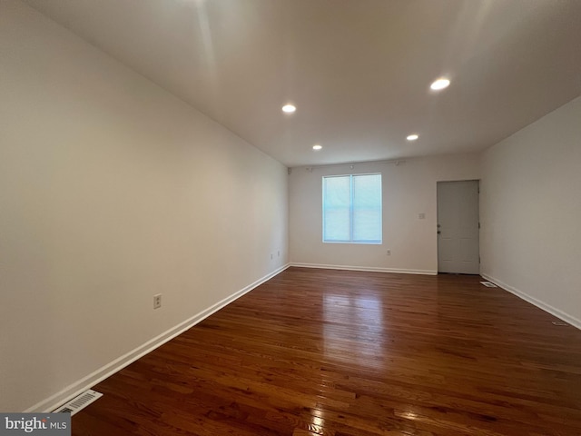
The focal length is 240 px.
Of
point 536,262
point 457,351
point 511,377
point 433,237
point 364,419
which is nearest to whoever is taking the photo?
point 364,419

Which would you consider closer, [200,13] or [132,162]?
[200,13]

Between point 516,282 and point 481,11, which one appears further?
point 516,282

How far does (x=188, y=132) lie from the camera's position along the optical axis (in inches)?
110

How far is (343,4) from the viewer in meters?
1.46

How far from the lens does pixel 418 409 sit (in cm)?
157

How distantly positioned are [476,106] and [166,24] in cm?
330

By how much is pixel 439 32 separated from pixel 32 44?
2692mm

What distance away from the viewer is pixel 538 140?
10.7 feet

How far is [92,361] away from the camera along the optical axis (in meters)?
1.81

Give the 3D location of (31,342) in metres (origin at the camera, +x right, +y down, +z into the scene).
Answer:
(-1.61, 0.78, 1.47)

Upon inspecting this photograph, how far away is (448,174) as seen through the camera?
517cm

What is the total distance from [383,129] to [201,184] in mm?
2747

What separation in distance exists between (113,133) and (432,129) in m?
4.02

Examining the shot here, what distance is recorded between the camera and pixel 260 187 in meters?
4.65

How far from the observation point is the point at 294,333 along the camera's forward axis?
2623 millimetres

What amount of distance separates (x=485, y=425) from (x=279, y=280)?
377 centimetres

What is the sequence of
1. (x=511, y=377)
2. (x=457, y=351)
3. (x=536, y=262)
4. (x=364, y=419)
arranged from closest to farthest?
(x=364, y=419), (x=511, y=377), (x=457, y=351), (x=536, y=262)

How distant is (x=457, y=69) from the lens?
210cm

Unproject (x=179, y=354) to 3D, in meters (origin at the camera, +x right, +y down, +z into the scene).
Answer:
(-1.04, 1.28, 2.22)

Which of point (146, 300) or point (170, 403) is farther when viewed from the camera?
point (146, 300)

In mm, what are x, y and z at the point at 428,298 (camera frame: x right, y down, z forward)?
(2203, 1278, 3766)

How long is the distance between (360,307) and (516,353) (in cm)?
161
